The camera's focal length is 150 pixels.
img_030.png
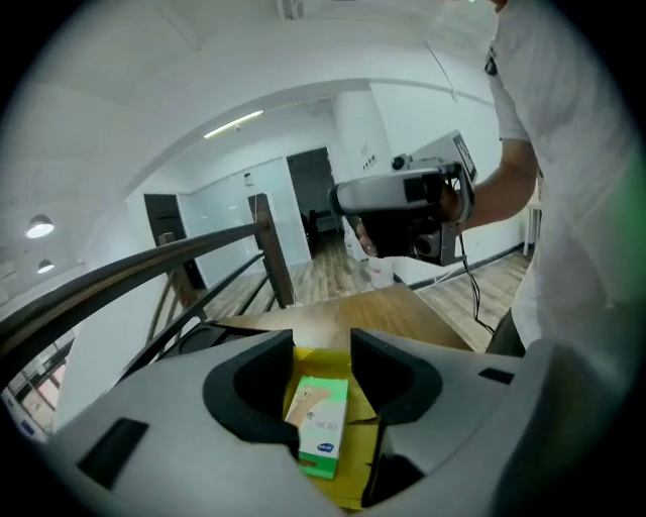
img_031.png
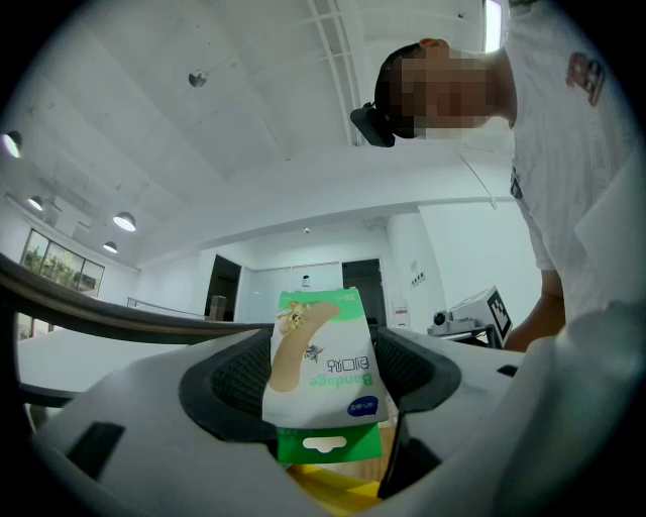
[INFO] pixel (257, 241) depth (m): 4.71
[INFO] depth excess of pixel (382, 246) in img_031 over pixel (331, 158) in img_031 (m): 1.51
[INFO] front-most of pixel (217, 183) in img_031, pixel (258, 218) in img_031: pixel (258, 218) in img_031
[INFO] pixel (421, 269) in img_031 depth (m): 1.86
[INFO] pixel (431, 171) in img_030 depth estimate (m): 0.11
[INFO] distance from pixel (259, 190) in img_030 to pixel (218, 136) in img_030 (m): 1.87
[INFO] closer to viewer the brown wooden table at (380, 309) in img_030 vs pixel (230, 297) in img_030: brown wooden table at (380, 309) in img_030
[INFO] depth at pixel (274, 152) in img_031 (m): 2.59
